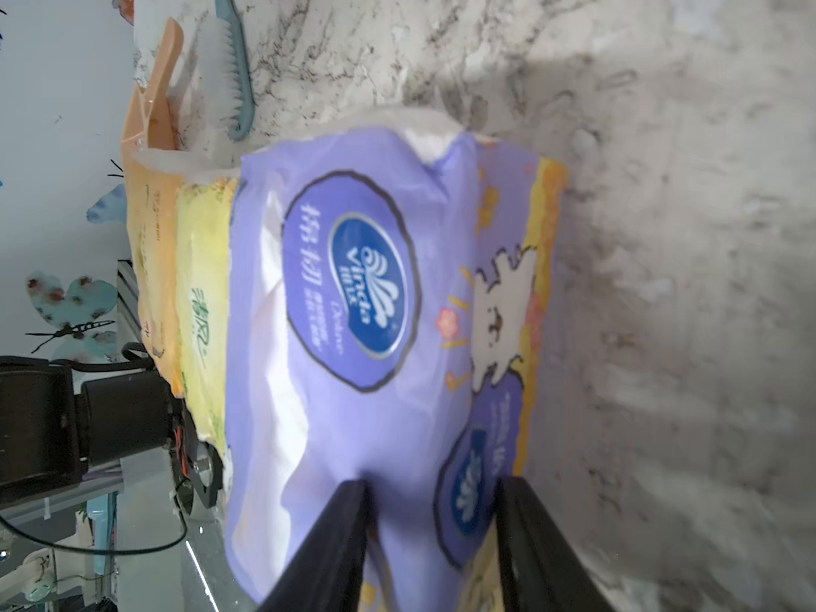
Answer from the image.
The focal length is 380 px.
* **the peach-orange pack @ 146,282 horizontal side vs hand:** left
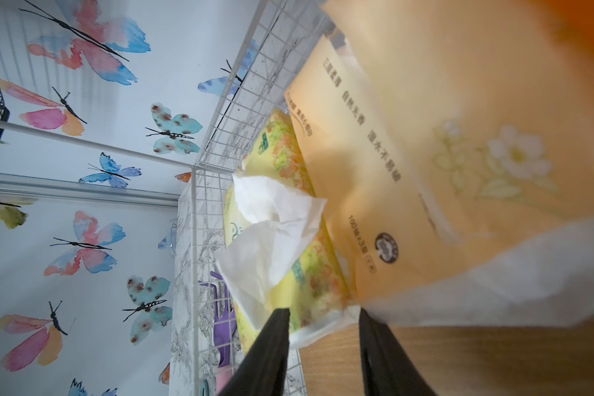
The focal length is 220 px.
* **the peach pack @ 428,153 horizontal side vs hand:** right
